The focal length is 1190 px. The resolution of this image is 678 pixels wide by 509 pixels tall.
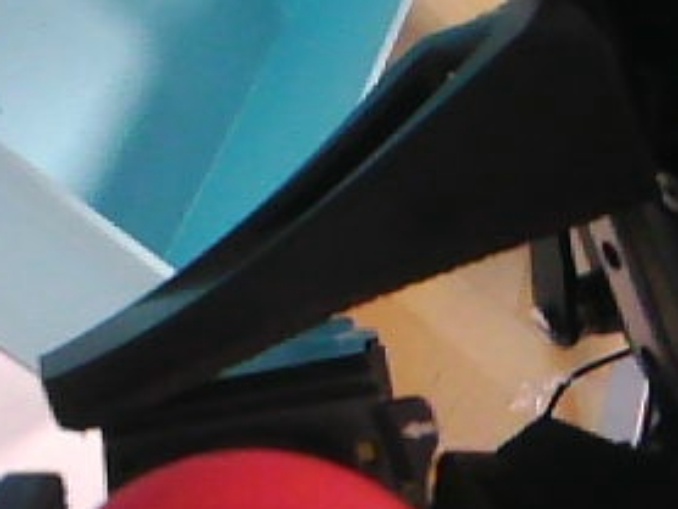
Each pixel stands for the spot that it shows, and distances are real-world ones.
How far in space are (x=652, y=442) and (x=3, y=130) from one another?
0.280m

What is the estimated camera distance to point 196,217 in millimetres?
439

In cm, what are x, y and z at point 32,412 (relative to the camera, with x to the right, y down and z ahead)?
(-10.0, 5.2, 39.0)

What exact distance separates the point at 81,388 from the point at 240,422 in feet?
0.075

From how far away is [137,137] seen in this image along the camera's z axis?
1.448 feet

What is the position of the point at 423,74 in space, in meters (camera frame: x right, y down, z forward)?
(0.014, -0.029, 0.193)

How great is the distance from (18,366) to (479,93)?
27.1cm

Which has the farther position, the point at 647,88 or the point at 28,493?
the point at 647,88

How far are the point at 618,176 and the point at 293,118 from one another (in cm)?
28.5

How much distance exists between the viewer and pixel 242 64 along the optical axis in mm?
489

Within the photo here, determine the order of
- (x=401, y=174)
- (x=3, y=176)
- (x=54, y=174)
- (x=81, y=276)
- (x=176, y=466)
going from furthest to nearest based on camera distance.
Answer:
(x=54, y=174) > (x=81, y=276) > (x=3, y=176) > (x=401, y=174) > (x=176, y=466)

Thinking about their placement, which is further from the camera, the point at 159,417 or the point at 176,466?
the point at 159,417

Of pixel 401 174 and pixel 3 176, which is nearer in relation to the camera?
pixel 401 174

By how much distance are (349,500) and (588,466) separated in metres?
0.104

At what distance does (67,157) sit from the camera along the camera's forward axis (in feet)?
1.375

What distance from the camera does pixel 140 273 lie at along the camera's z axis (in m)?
0.326

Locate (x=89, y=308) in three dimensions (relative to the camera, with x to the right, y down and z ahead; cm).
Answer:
(-7.3, 1.6, 34.9)

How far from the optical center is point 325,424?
16.6 centimetres

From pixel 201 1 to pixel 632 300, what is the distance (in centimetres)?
34.0

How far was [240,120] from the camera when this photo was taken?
47.4 cm

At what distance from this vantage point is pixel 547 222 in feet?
0.532

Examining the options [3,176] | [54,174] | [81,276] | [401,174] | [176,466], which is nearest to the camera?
[176,466]

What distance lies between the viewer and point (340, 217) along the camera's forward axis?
0.162 metres
